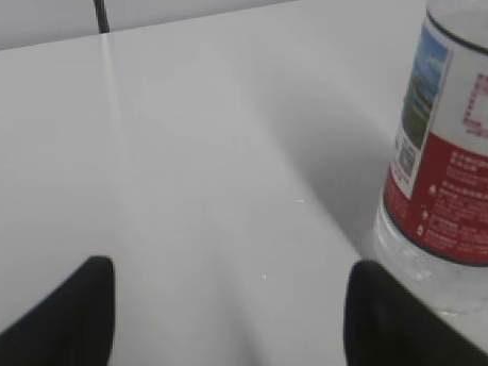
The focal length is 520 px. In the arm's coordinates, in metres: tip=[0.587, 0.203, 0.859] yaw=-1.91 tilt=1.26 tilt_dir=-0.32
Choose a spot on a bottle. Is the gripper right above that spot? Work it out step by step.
Bottle: pixel (476, 151)
Where the gripper would land: below the picture
Error right in the picture ≈ 0.076 m
Error up in the picture ≈ 0.055 m
Picture right, in the arm's axes = (cos(yaw), sin(yaw)) = (cos(-1.91), sin(-1.91)) = (-0.333, -0.943)
Picture up, in the arm's axes = (-sin(yaw), cos(yaw)) = (0.943, -0.333)
Move = error right × picture right + error up × picture up = 0.076 × (-0.333, -0.943) + 0.055 × (0.943, -0.333) = (0.027, -0.090) m
Target = tip + move = (0.587, 0.203) + (0.027, -0.090) = (0.614, 0.113) m
Distance to move = √(0.027² + (-0.090)²) = 0.094 m
Lined up (within 0.02 m)? 0.094 ≥ 0.02, so no
